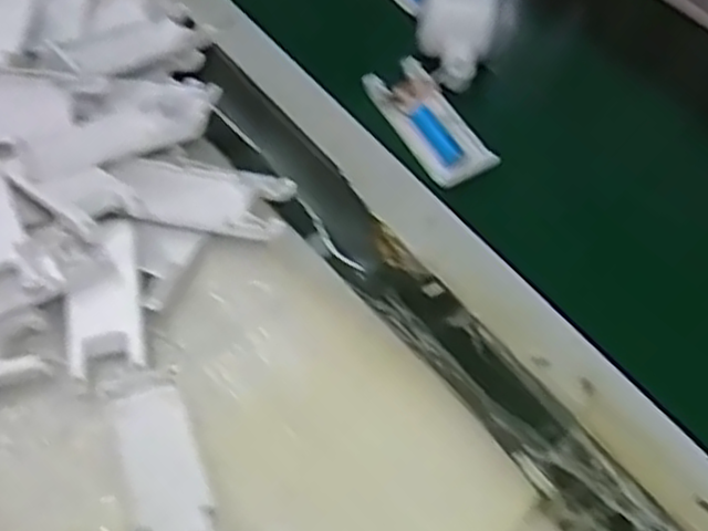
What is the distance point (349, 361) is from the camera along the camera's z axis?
40.9 cm

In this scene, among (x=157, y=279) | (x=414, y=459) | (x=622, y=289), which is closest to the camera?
(x=414, y=459)

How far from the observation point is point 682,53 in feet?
2.967

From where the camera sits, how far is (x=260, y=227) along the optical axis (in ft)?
1.446

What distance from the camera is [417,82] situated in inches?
21.05

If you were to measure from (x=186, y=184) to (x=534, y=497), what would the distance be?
24.9cm

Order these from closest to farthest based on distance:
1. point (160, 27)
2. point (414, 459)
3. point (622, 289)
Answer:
1. point (414, 459)
2. point (160, 27)
3. point (622, 289)

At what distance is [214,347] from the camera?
0.404 meters

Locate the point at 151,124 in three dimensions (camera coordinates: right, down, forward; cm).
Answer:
(-11.9, -8.3, 46.3)

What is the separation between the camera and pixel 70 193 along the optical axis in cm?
43.1

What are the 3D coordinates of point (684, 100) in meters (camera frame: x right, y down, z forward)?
(0.366, -0.183, 0.902)

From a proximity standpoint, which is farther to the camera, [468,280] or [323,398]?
[468,280]

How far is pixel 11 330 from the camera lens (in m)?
0.398

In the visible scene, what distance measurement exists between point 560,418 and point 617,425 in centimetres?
3.0

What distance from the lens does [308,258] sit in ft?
1.418

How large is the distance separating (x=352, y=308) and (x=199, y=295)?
0.269 feet

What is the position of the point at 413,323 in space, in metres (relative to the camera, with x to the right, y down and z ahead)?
(0.033, 0.032, 0.444)

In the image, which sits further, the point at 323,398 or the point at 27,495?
the point at 323,398

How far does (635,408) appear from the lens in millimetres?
419

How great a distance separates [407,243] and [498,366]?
0.092 meters

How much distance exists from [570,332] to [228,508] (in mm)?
216

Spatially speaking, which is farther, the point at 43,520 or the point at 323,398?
the point at 323,398

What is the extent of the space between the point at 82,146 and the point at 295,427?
0.207 meters
